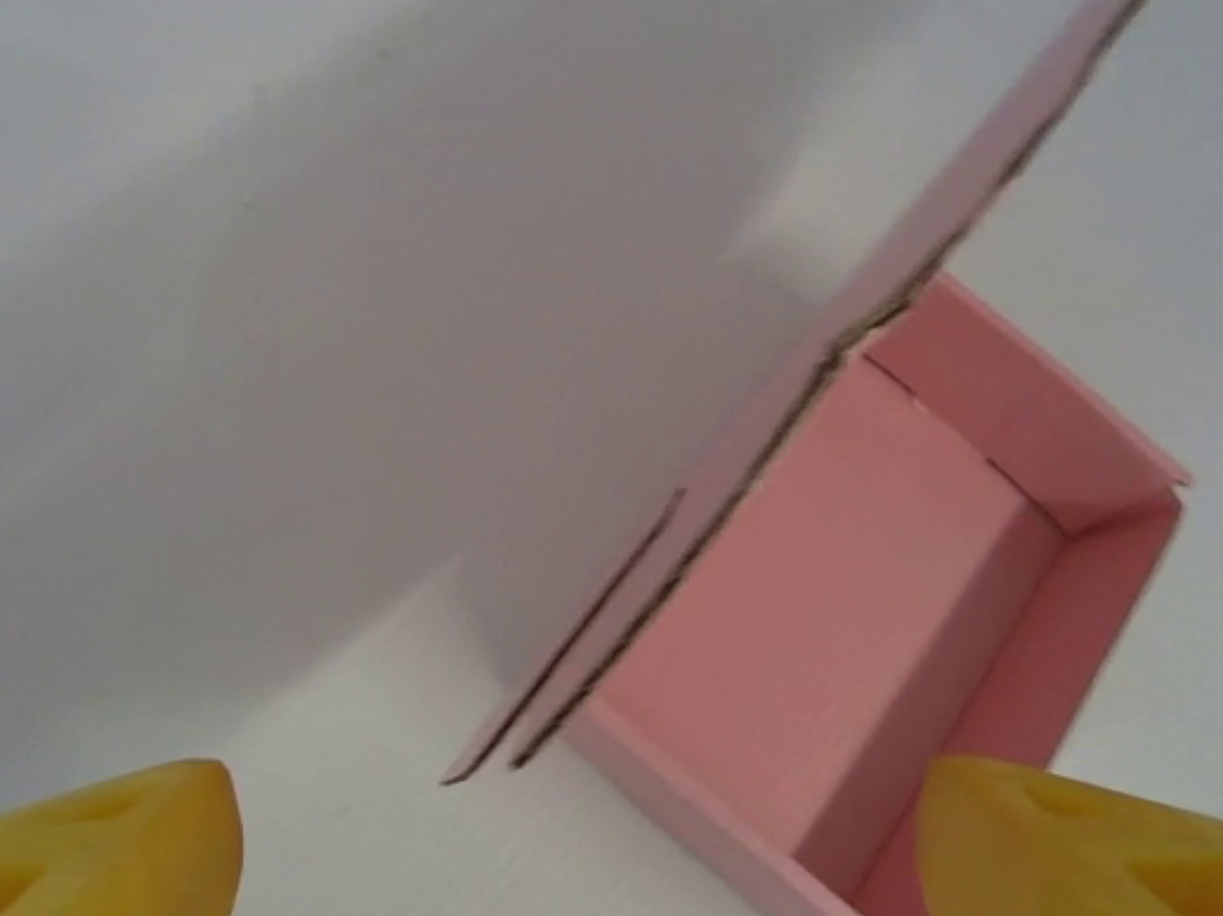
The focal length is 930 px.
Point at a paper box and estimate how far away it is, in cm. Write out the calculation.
Position in the image: (900, 565)
Opposite edges: (817, 325), (1141, 588)
Size in the image = sqrt((1141 - 817)^2 + (588 - 325)^2) = 417 px
True size ≈ 11.2 cm
Distance = focal length * true size / size in the image = 930 * 11.2 / 417 = 25.0 cm
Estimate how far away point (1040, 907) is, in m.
0.071
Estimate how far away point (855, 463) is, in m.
0.268
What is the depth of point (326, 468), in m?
0.236
